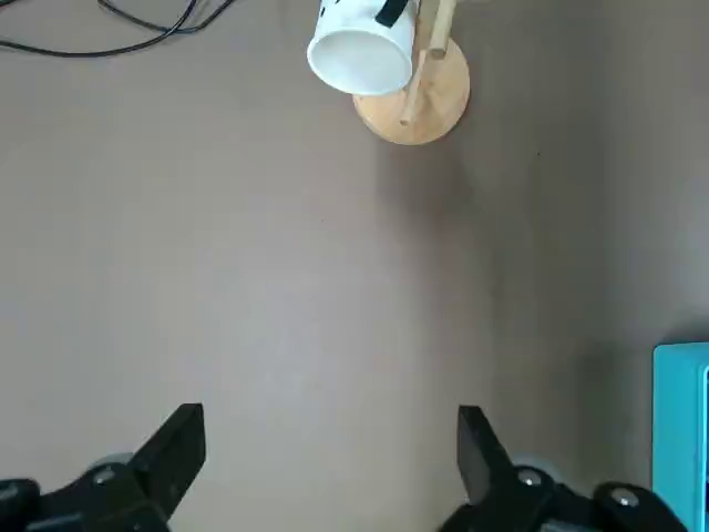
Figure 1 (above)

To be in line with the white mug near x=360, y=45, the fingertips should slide 0.3 in right.
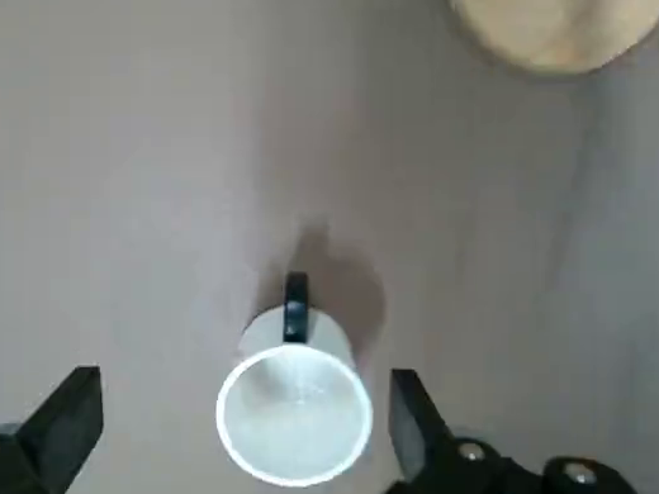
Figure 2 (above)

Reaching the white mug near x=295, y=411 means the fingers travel 0.8 in right, 4.5 in down and 7.3 in forward.
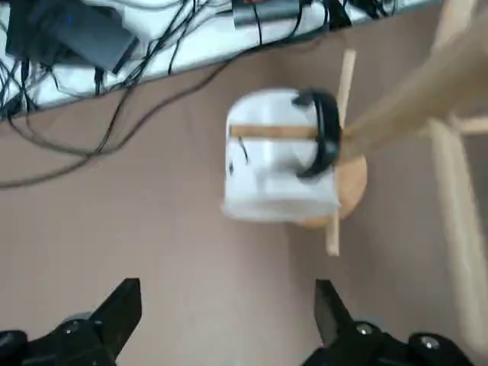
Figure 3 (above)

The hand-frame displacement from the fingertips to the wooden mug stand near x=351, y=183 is 5.8 in right, 1.0 in up and 9.9 in forward.
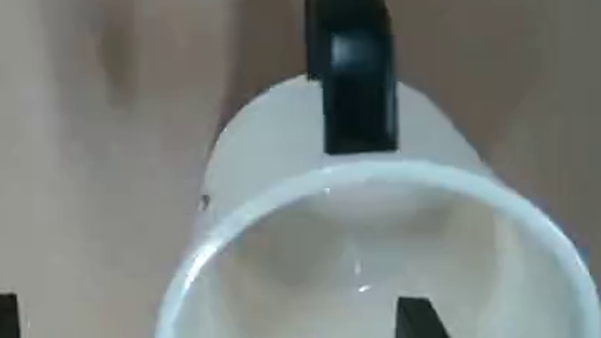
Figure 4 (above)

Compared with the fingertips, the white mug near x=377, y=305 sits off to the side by 2.0 in right.
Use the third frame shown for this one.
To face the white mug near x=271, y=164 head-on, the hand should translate 0.9 in right and 2.4 in up.
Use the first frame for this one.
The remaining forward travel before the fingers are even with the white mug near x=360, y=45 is 9.0 in.
